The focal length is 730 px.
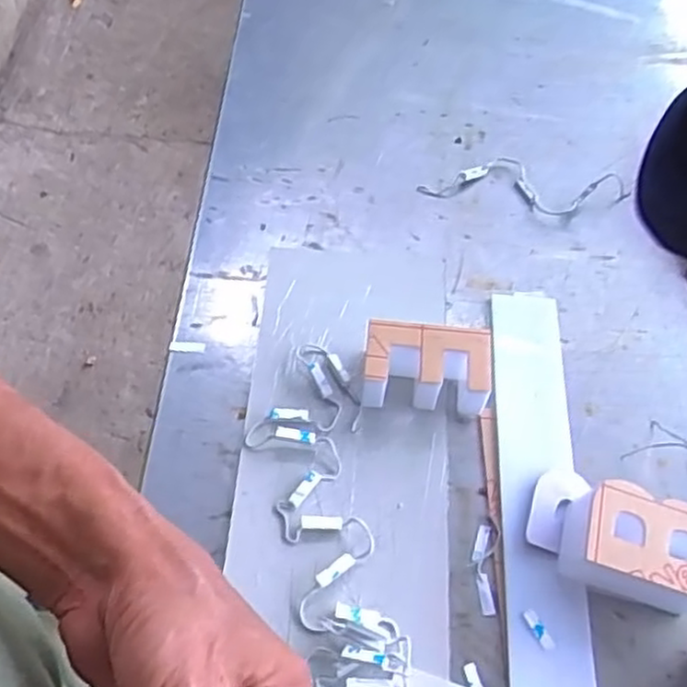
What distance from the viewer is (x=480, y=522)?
0.475m

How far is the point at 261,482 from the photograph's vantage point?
477 millimetres

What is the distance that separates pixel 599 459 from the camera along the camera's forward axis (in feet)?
1.648

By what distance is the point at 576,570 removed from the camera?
45.4cm

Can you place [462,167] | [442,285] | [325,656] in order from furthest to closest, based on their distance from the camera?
[462,167] → [442,285] → [325,656]

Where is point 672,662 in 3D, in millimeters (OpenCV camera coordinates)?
(196, 190, 435)

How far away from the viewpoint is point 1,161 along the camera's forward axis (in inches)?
64.21

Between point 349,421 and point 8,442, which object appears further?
point 349,421

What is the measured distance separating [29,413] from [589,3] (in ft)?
2.360

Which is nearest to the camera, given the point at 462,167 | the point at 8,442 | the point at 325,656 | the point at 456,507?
the point at 8,442

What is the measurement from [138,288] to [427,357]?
1.124 meters

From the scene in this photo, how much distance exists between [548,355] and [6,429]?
371 mm

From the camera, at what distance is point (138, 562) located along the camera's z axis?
0.265m

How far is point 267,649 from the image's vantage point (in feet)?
0.894

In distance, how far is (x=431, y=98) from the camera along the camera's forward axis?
0.675 meters

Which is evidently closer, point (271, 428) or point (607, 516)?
point (607, 516)

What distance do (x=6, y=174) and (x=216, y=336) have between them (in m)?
1.302

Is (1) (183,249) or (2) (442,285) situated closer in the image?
(2) (442,285)

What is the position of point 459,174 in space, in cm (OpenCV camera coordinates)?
(9.9, -14.5, 62.8)

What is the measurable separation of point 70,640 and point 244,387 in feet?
0.840

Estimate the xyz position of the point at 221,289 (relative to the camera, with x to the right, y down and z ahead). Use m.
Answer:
(-0.094, -0.042, 0.564)

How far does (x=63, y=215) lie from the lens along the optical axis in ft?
5.093

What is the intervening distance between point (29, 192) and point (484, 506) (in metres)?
1.428
